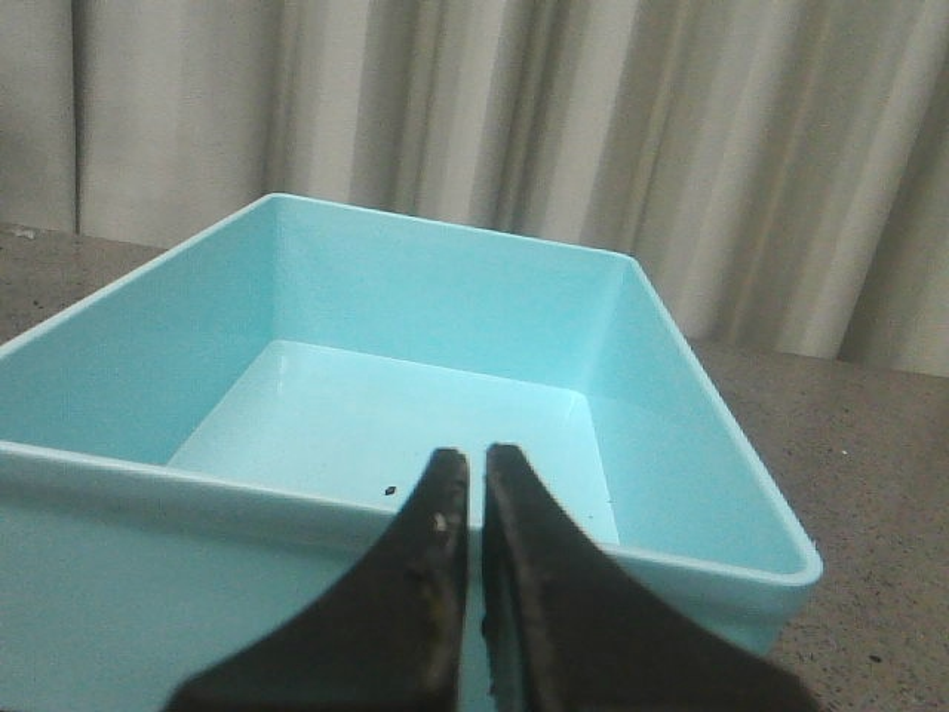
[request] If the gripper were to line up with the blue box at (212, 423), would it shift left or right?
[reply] left
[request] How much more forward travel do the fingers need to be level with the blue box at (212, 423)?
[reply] 249 mm
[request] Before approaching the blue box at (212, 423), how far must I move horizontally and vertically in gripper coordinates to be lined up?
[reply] 135 mm left, 111 mm down
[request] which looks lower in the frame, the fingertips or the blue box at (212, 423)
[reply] the fingertips
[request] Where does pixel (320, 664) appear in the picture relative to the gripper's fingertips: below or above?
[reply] below
